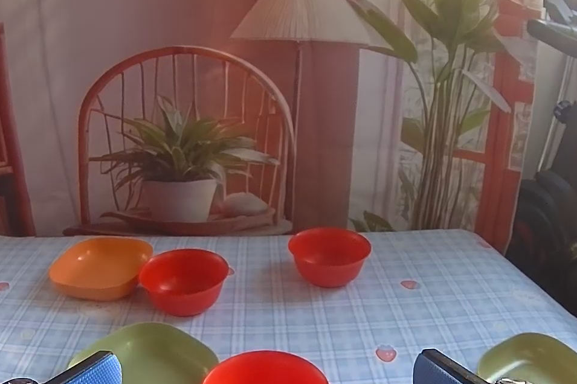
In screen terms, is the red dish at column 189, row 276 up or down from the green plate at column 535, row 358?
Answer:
up
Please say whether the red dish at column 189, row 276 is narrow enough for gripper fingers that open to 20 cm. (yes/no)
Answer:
yes
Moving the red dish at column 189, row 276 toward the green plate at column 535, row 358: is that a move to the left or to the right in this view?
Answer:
right
